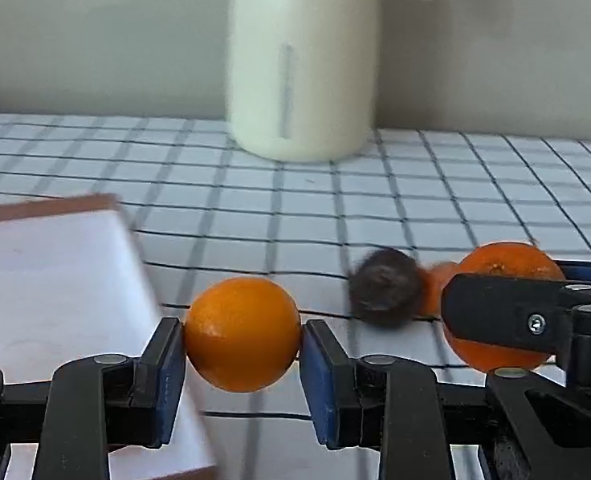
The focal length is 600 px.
the cream thermal jug seen at (300, 13) depth (from camera) (inches) = 18.0
nearest to cam (point (74, 335)|point (307, 209)) = point (74, 335)
farther item, the dark fruit seen at (385, 298) vs point (461, 70) = point (461, 70)
